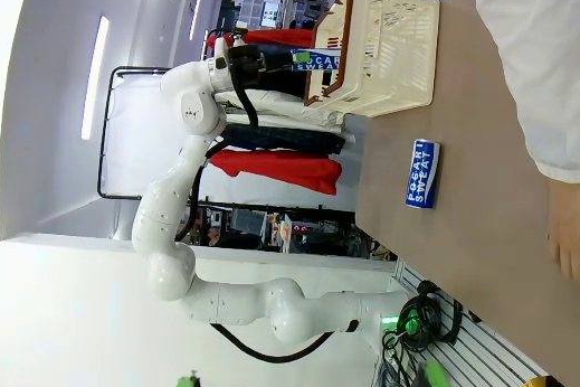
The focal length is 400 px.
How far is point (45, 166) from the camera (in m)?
2.127
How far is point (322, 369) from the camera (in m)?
2.089
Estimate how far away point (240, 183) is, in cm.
267.9
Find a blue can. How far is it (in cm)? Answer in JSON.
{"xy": [425, 157], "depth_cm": 73.7}
